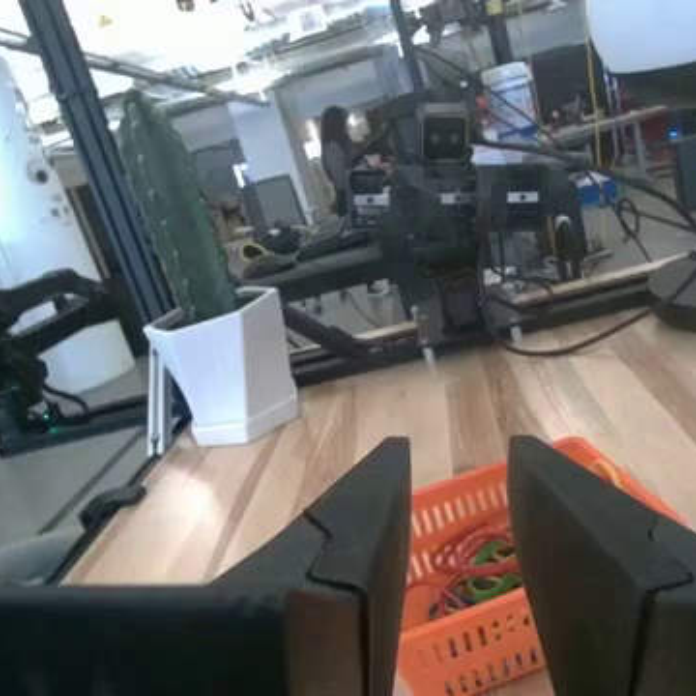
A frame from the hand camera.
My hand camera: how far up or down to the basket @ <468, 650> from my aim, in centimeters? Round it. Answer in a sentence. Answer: You need 16cm down.
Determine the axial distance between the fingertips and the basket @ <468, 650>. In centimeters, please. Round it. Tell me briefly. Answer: 11cm ahead.
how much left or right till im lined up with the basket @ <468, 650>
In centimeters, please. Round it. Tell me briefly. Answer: Estimate: 2cm to the right.
